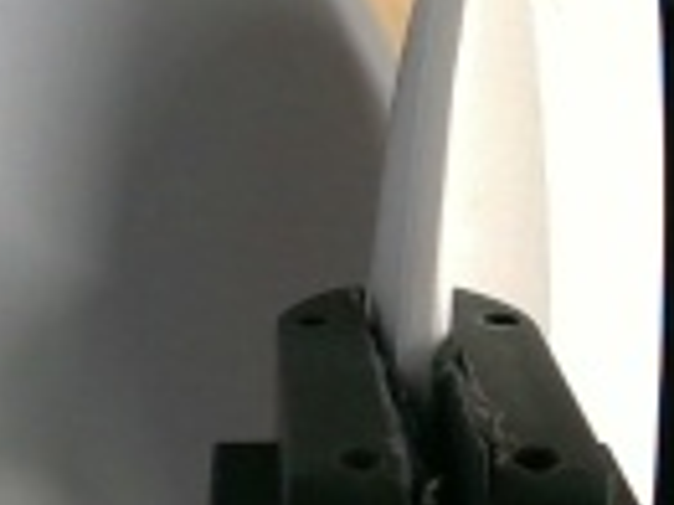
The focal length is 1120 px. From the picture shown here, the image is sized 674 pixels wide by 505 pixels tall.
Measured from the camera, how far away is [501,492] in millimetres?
80

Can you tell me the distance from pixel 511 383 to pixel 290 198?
11.1 centimetres

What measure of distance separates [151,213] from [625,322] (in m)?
0.145

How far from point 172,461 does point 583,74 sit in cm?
14.6

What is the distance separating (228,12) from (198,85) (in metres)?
0.020

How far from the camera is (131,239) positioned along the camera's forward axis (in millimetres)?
150

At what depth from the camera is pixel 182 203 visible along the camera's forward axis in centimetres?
16.5

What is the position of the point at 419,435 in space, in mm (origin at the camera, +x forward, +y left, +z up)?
(102, -7, -17)

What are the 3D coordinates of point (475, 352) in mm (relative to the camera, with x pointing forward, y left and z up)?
(106, -13, -10)

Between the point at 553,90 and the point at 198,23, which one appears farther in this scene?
the point at 553,90

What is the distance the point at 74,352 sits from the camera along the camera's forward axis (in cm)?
13.4

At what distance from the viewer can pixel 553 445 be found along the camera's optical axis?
0.278ft

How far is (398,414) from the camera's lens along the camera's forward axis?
98 mm

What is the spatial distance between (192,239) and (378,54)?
0.355 feet

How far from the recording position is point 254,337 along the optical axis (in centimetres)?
18.2

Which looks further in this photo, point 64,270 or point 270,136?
point 270,136

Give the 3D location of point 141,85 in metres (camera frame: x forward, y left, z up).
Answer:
(0.157, 0.027, 0.023)

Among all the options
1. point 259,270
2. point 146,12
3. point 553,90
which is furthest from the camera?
point 553,90

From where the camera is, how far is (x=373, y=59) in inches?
10.04

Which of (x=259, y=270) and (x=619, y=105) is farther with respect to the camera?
(x=619, y=105)

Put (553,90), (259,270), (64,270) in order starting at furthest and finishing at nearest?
(553,90), (259,270), (64,270)

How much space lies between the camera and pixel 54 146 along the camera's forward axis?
0.446 feet

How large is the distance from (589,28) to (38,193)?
157 millimetres
